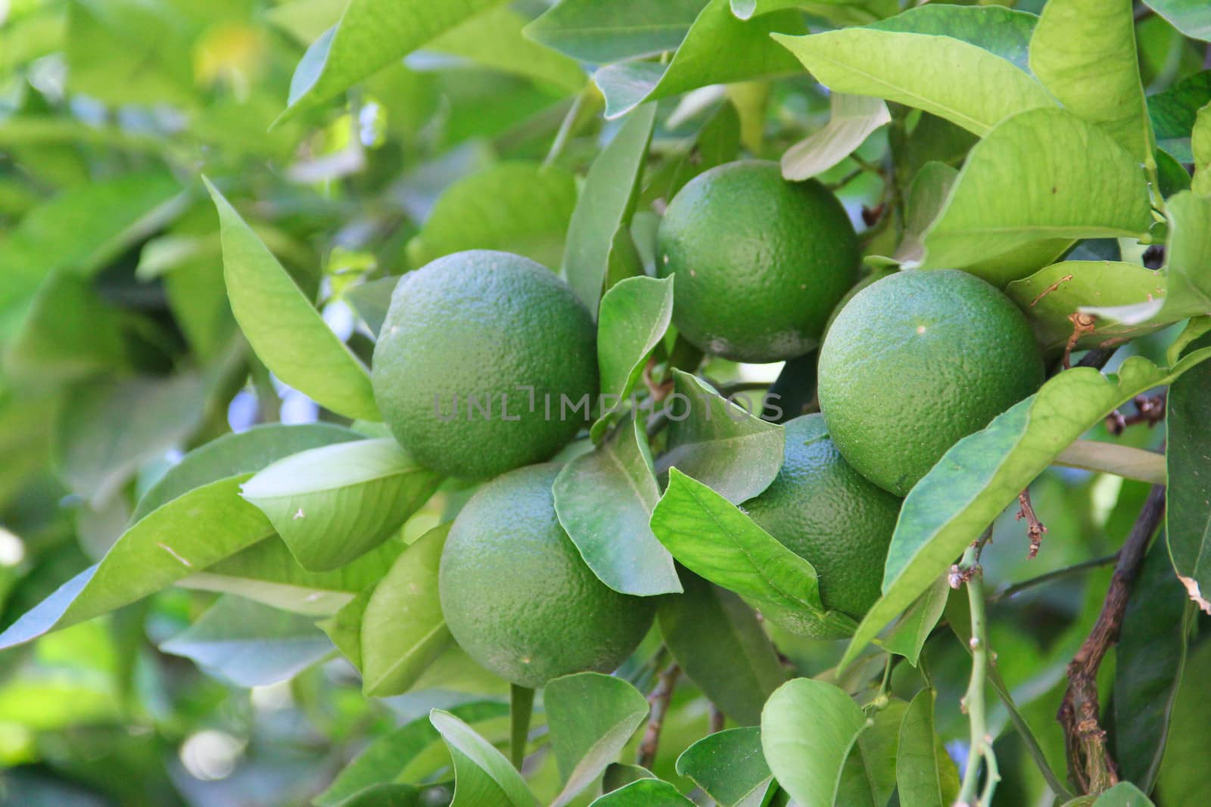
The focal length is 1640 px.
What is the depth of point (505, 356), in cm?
47.4
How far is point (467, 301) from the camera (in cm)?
47.9
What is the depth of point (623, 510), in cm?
44.6
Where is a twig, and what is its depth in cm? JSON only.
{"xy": [1090, 659], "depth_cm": 46.0}
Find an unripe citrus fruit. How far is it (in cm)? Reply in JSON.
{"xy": [484, 363], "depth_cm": 47.4}
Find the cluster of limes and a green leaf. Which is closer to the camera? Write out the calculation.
Cluster of limes: pixel (726, 306), depth ~ 48.2 cm
Green leaf: pixel (922, 74), depth ~ 41.0 cm
Comparison: 41.0 < 48.2
Closer: green leaf
